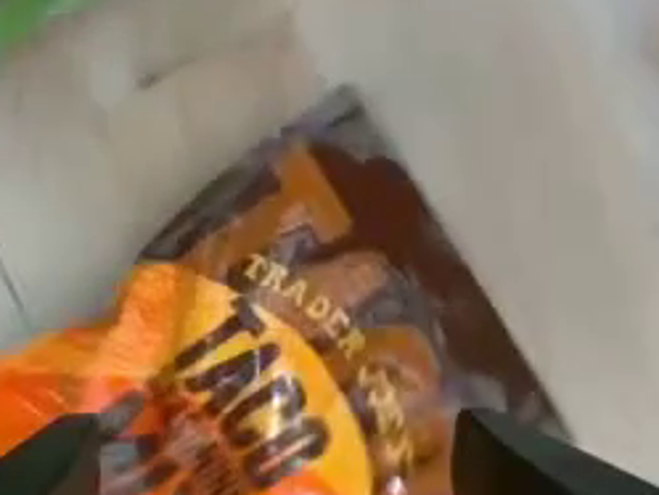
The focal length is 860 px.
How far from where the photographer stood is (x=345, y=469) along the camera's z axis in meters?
0.163

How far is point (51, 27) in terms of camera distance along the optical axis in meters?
0.169

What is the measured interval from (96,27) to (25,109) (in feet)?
0.075

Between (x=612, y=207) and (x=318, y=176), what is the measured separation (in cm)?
5.1

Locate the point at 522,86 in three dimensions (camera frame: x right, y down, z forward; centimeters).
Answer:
(3.2, -2.7, 15.6)

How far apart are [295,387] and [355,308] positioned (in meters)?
0.019

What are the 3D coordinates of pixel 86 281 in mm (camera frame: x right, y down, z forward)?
(-51, 7, 176)

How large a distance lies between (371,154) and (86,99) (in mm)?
58

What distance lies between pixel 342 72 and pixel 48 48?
0.195 feet

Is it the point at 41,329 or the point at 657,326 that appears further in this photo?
the point at 41,329

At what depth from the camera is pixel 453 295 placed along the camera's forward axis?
0.530ft

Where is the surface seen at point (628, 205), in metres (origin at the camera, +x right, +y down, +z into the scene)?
(0.050, -0.007, 0.156)

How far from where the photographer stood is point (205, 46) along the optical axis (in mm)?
165

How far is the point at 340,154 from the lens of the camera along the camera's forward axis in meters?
0.158

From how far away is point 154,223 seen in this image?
172mm

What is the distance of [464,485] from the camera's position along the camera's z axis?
4.16 inches

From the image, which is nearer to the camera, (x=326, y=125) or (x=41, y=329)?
(x=326, y=125)

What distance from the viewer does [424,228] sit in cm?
16.1

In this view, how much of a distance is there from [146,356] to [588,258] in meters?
0.083

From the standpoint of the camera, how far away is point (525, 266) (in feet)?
0.528
